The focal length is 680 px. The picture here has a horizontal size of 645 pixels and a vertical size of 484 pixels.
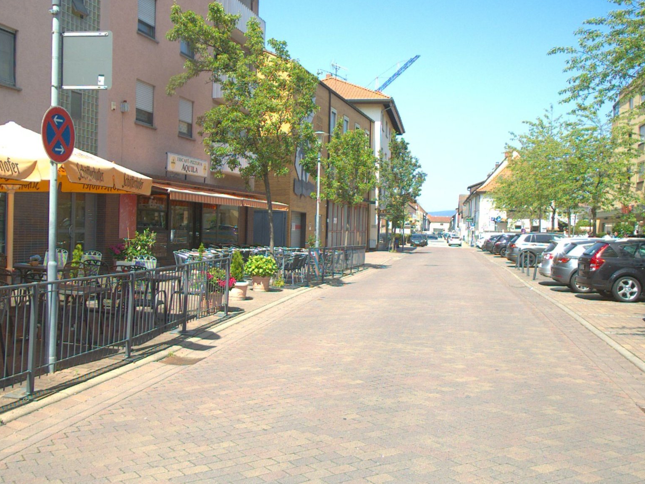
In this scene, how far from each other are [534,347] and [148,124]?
1651 cm

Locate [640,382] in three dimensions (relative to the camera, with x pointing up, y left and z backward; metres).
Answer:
(-1.56, -3.70, -8.05)

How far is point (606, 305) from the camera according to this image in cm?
1551

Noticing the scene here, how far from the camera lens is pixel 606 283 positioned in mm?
16940

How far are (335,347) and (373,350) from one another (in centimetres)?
59

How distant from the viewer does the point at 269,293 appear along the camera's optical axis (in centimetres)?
1603

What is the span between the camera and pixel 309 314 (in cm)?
1299

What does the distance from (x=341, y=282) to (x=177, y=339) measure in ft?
39.1

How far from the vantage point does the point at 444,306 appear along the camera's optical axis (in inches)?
577

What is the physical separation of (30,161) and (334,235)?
38.2 metres

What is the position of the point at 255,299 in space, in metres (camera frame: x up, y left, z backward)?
(-1.19, 1.46, -14.71)

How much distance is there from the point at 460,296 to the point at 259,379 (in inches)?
399

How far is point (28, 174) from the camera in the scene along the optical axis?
7.04 meters

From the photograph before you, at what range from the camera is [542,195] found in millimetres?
40152

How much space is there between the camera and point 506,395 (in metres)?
6.93

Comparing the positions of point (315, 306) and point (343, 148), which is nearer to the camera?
point (315, 306)

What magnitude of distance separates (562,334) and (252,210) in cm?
2180

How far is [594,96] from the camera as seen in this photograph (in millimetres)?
20214

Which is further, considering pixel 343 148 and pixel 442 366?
pixel 343 148

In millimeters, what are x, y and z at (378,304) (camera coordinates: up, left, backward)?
(-1275, -1195, -14649)

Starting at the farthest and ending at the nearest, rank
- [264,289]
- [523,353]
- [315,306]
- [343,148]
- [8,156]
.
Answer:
[343,148]
[264,289]
[315,306]
[523,353]
[8,156]

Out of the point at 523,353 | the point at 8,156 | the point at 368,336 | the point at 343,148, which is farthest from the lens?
the point at 343,148

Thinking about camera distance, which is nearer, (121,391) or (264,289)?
(121,391)
